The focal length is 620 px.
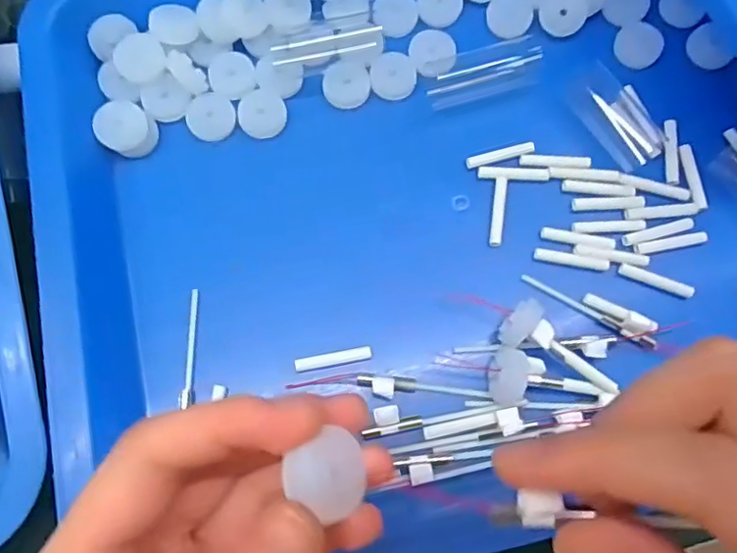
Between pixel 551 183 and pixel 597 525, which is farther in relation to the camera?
pixel 551 183

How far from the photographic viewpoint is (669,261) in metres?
0.256

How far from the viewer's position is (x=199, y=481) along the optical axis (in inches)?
6.44

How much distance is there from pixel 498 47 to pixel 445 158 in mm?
62

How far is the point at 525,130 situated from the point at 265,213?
120 mm

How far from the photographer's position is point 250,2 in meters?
0.270

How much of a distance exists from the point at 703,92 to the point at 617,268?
0.317ft

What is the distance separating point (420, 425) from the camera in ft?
0.773

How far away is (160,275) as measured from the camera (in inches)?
10.06

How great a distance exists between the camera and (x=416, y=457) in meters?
0.232

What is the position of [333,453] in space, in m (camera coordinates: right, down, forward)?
(-0.008, 0.040, 0.139)

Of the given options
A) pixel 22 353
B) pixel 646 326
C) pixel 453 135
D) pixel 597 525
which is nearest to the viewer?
pixel 597 525

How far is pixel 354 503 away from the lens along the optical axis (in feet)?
0.460

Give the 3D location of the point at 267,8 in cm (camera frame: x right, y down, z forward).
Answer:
(-4.5, -11.8, 27.2)

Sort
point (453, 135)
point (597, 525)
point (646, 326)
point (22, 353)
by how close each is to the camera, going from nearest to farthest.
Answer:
point (597, 525)
point (22, 353)
point (646, 326)
point (453, 135)

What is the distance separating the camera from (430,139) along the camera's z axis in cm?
27.3

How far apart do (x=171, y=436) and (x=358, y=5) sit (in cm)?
21.9

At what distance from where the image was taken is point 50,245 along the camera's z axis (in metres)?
0.229

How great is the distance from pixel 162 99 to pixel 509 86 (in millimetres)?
154

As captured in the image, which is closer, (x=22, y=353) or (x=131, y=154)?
(x=22, y=353)

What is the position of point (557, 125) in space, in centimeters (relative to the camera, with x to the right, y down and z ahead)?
(8.3, -6.7, 27.1)

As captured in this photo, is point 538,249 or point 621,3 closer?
point 538,249

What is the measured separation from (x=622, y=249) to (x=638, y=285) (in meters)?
0.016
